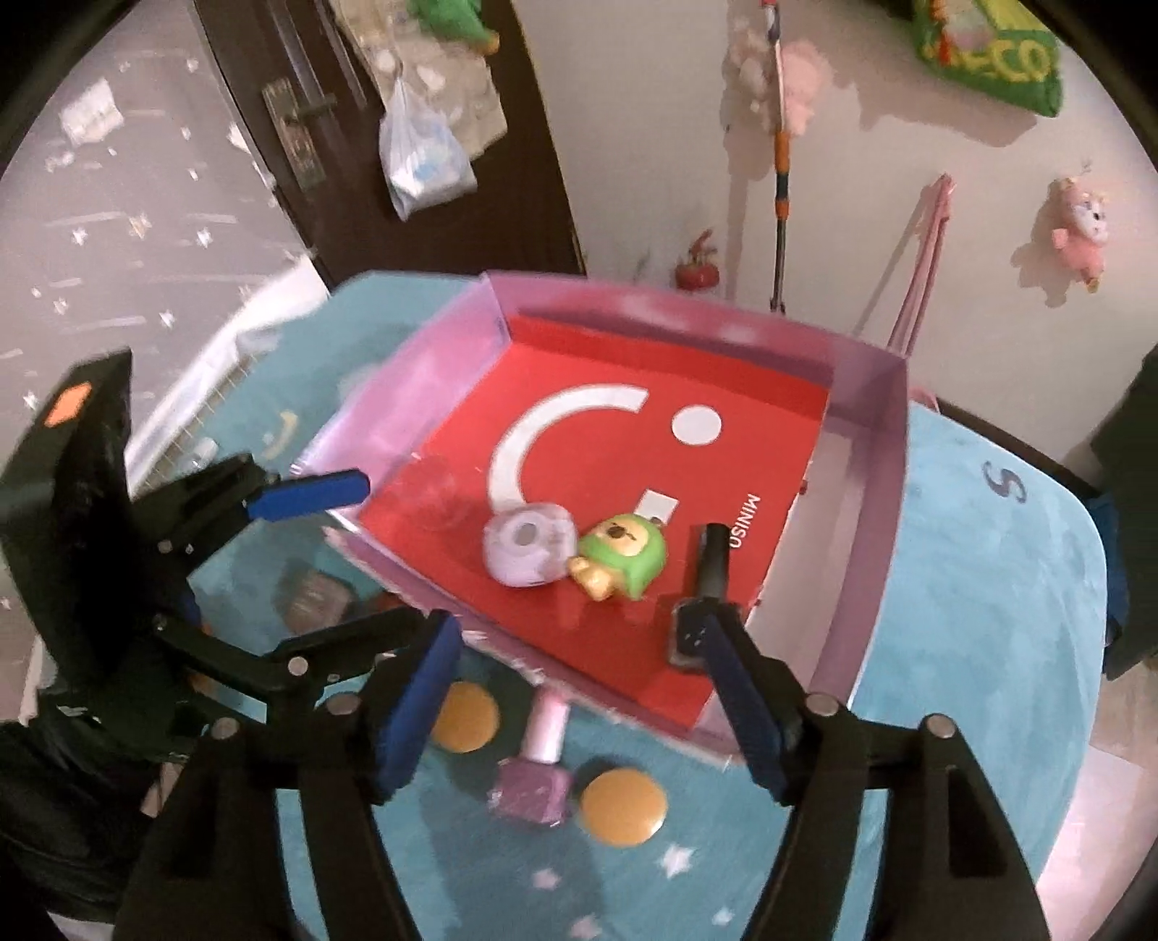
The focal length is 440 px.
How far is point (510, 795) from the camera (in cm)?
17.0
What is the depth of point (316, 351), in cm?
46.6
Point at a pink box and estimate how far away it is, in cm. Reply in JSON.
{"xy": [814, 619], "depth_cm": 19.9}
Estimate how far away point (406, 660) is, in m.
0.088
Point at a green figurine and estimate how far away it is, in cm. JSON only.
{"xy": [621, 556], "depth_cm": 20.4}
